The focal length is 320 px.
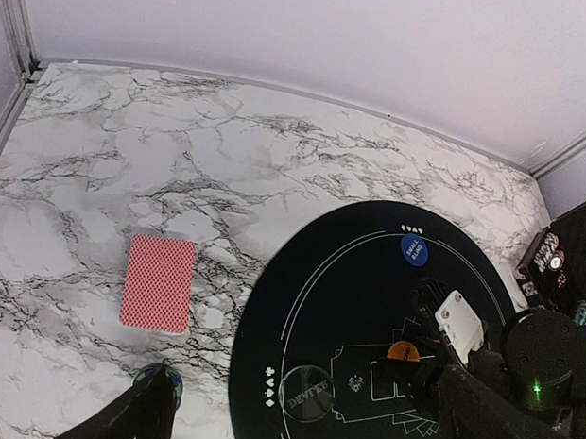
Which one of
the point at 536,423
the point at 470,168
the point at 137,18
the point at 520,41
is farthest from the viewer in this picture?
the point at 470,168

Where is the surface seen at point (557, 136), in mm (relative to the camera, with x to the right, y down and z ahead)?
(666, -215, 596)

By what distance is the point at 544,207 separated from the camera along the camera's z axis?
66.1cm

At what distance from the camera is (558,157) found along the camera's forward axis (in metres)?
0.65

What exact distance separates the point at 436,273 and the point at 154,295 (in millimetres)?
363

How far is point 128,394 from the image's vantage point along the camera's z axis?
0.07 metres

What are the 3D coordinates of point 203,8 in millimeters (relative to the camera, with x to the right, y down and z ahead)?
(-122, -284, 354)

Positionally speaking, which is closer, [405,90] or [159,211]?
[159,211]

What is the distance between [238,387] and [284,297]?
0.346ft

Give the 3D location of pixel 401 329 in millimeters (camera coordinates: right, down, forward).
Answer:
(132, 136, 360)

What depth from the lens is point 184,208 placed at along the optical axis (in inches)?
13.31

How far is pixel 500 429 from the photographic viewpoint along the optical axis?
53mm

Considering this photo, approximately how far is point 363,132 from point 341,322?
0.30 metres

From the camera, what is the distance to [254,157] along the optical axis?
1.308 feet

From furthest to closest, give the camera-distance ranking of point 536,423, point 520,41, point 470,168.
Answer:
point 470,168
point 520,41
point 536,423

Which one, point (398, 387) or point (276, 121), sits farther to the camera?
point (276, 121)

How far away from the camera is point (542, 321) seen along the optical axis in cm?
17.0

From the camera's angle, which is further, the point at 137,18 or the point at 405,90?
the point at 405,90

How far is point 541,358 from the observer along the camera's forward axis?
0.15 metres

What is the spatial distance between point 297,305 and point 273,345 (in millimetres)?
51

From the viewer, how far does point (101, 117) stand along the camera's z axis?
34.7cm

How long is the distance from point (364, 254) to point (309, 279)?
0.08 m

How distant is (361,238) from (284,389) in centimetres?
20.6
